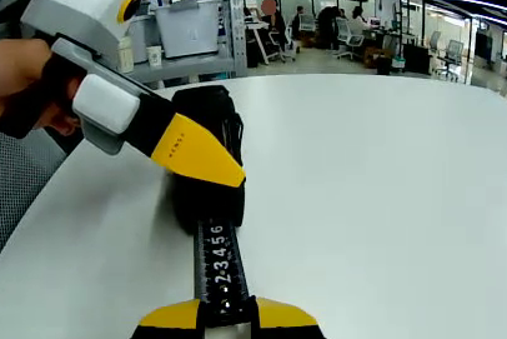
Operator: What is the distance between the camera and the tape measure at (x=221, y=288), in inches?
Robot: Close to 4.7 inches.
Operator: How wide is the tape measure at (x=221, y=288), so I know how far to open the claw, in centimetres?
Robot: That'd be about 2.5 centimetres.
